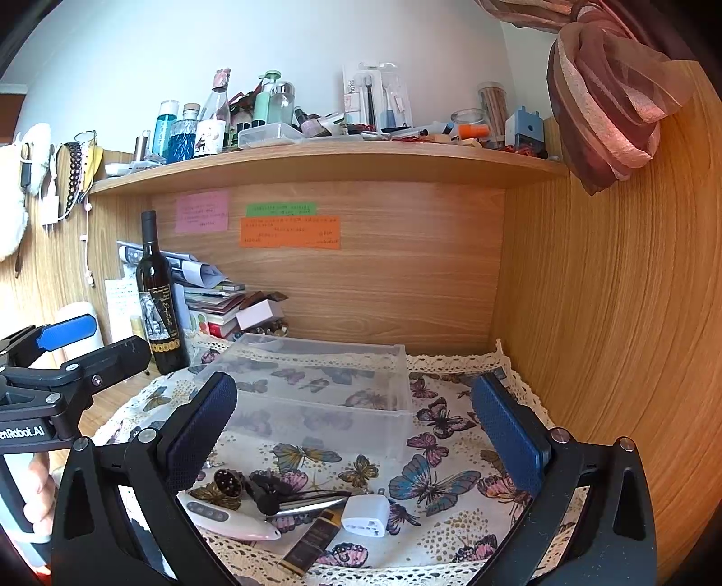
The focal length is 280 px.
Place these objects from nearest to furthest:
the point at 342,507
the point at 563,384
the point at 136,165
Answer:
1. the point at 342,507
2. the point at 563,384
3. the point at 136,165

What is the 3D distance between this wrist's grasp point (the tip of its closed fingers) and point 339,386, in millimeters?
313

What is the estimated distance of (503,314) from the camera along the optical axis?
0.463 meters

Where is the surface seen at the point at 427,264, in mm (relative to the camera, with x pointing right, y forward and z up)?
(136, 508, 66)

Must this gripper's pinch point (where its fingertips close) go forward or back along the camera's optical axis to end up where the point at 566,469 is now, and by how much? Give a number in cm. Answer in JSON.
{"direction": "back", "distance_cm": 8.5}

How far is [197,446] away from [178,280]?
478mm

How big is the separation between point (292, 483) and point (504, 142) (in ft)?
1.775

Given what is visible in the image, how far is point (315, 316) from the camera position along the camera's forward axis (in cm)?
55.6

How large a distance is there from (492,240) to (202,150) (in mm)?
515

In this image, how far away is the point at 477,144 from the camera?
25.9cm

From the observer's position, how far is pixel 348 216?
49.7cm

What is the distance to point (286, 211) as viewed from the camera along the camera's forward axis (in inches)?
19.78

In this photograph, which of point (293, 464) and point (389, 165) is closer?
point (293, 464)

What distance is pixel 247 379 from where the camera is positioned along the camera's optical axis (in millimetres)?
421

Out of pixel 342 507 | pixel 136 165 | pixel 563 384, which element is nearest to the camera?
pixel 342 507

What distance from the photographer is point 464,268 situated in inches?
19.73

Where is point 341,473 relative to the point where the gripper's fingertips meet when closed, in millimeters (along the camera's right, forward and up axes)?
(-15, 128, -150)

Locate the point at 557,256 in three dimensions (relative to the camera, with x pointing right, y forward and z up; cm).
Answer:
(26.6, 29.1, 5.6)

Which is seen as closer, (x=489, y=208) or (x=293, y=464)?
(x=293, y=464)

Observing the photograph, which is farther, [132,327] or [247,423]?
[132,327]

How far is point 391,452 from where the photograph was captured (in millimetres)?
277

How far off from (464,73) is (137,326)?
818mm

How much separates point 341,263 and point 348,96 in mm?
317

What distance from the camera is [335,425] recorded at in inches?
10.71

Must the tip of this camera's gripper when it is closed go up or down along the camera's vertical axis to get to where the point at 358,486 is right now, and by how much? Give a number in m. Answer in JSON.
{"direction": "down", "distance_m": 0.156}

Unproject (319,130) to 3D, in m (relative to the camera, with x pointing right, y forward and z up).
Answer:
(-0.042, 0.290, 0.203)

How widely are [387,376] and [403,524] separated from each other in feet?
0.894
